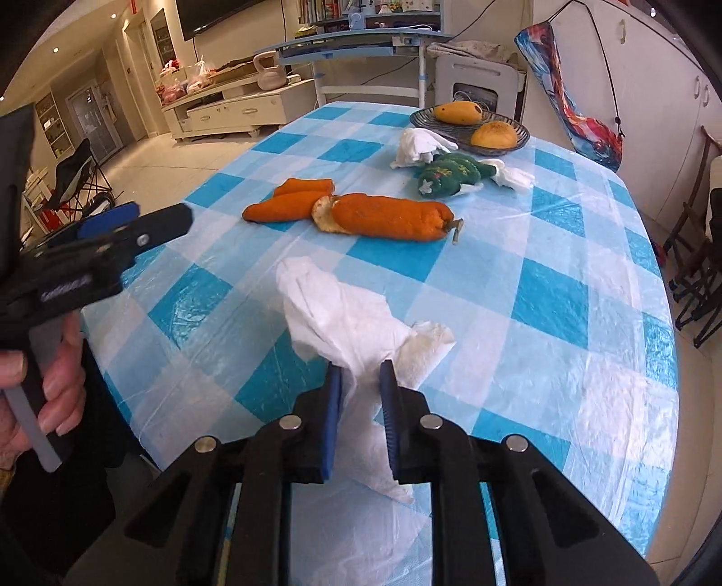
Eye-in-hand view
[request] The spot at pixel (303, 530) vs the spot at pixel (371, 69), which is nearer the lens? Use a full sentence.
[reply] Out of the spot at pixel (303, 530) and the spot at pixel (371, 69), closest to the camera is the spot at pixel (303, 530).
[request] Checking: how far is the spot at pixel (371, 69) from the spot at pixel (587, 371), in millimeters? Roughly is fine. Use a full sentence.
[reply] The spot at pixel (587, 371) lies at a distance from the spot at pixel (371, 69) of about 1602 millimeters.
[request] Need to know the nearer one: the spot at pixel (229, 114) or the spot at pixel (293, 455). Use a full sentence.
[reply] Depth-wise, of the spot at pixel (229, 114) and the spot at pixel (293, 455), the nearer is the spot at pixel (293, 455).
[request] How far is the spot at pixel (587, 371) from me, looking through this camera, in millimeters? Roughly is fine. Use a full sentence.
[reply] Judging by eye, the spot at pixel (587, 371) is 113 millimeters from the camera.
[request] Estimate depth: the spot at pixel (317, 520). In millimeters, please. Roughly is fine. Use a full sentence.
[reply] Relative to the camera, the spot at pixel (317, 520) sits at a depth of 90 millimeters.
